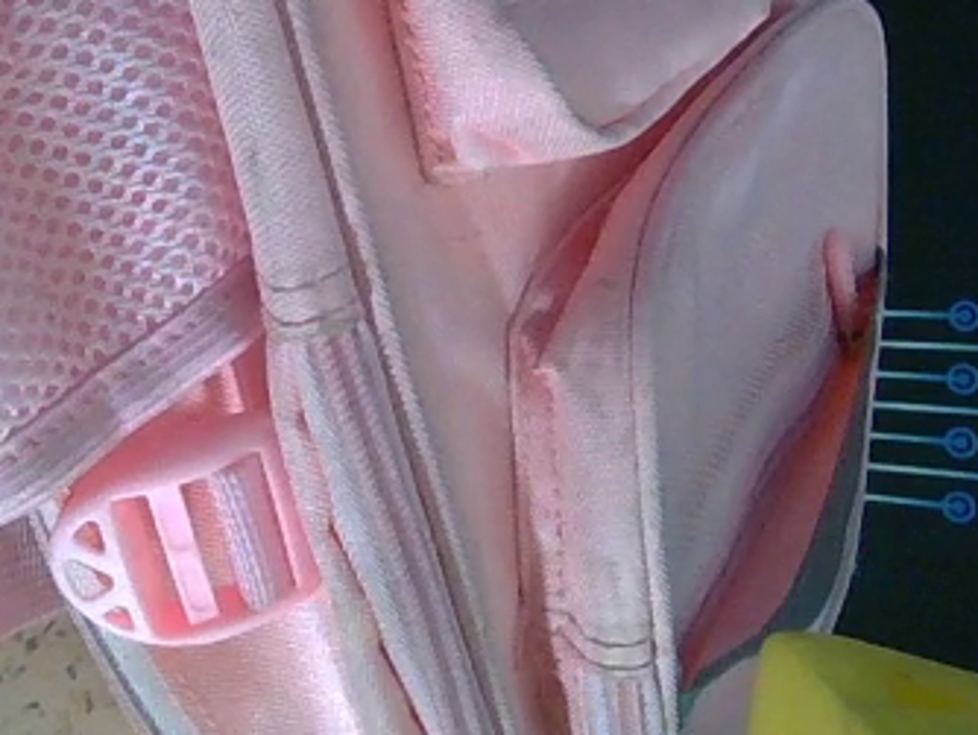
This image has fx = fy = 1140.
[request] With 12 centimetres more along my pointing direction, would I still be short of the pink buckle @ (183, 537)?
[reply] nope
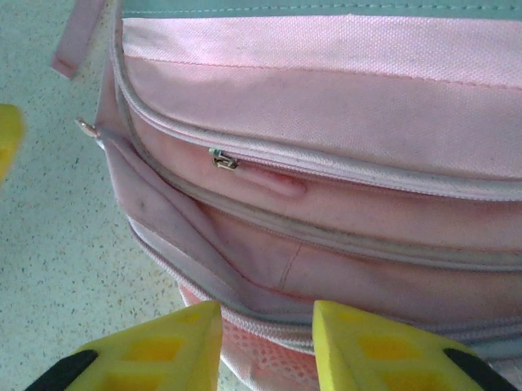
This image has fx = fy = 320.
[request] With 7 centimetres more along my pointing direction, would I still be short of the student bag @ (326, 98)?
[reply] nope
